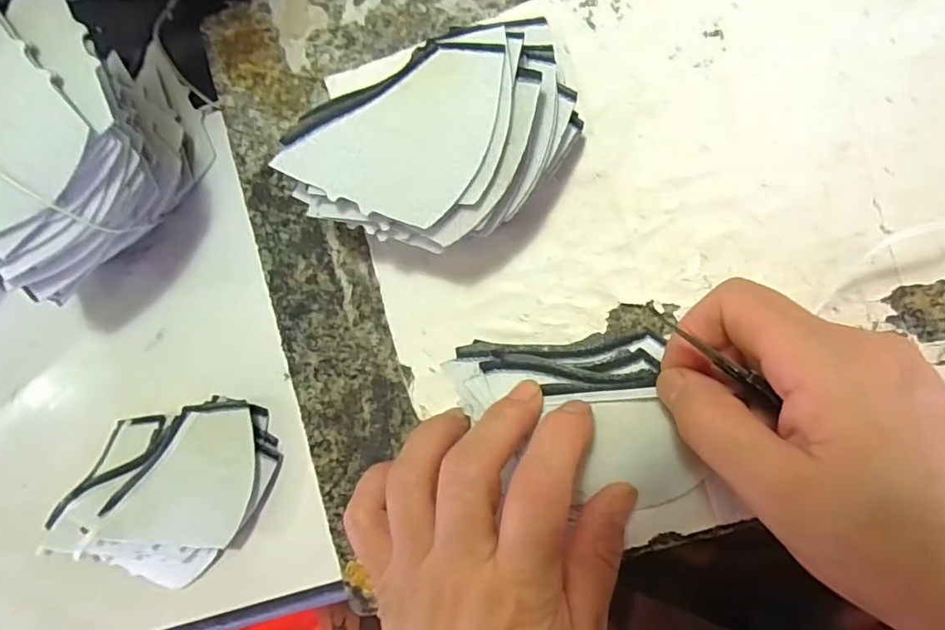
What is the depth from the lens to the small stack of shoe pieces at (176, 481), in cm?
28.7
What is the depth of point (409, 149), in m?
0.200
